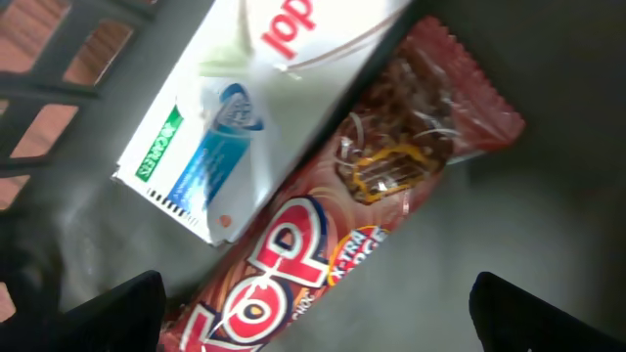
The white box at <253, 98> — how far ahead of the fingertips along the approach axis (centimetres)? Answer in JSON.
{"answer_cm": 4.3}
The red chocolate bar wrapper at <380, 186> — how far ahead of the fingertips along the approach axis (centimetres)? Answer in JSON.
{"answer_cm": 2.9}
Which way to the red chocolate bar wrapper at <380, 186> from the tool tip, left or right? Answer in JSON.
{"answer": "right"}
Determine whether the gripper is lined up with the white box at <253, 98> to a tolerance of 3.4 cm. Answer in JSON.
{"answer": false}
